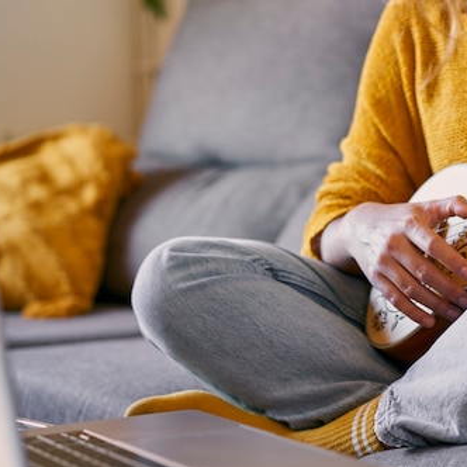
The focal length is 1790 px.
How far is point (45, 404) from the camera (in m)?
1.977
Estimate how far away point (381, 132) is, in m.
1.910
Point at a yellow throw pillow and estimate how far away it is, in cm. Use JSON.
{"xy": [51, 215], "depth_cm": 264.1}
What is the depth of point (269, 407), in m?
1.684
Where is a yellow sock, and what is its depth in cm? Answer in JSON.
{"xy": [322, 436], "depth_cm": 159.9}
